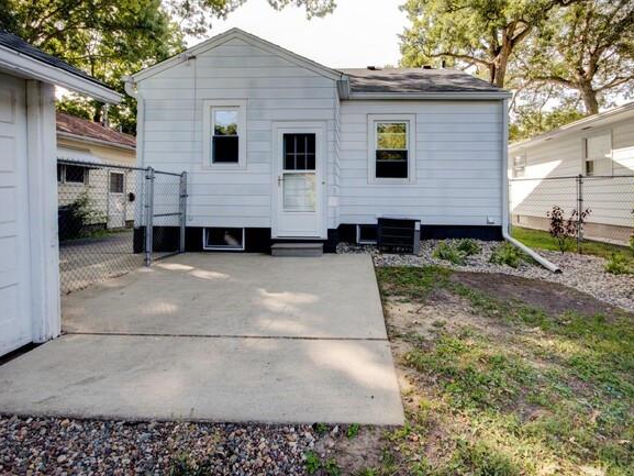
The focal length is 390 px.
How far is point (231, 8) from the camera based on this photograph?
534 inches

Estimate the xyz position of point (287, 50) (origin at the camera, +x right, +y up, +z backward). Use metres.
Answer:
(-0.56, 3.53, -7.26)

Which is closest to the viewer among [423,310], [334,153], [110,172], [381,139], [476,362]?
[476,362]

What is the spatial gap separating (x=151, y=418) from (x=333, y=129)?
6.16 metres

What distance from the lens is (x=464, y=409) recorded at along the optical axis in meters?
2.16

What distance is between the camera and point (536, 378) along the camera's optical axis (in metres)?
2.55

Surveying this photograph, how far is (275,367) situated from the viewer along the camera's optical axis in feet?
8.74

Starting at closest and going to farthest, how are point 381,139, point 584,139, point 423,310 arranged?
point 423,310
point 381,139
point 584,139

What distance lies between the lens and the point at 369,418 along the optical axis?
2.04m

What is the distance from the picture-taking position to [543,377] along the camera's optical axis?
258cm

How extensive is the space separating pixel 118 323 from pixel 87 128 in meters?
12.2

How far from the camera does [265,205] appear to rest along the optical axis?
743cm

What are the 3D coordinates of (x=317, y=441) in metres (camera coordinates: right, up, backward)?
(0.00, -0.99, -1.89)

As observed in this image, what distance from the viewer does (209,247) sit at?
7716 millimetres

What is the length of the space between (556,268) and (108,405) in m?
6.31

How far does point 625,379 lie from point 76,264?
24.4 feet

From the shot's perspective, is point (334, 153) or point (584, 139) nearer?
point (334, 153)

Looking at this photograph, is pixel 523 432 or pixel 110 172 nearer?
pixel 523 432

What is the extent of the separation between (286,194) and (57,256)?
457cm

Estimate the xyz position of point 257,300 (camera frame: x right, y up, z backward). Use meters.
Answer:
(-0.67, -0.70, -4.33)

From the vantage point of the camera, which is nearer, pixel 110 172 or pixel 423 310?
pixel 423 310

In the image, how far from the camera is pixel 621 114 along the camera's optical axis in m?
8.42

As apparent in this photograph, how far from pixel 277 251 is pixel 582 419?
5.58 m
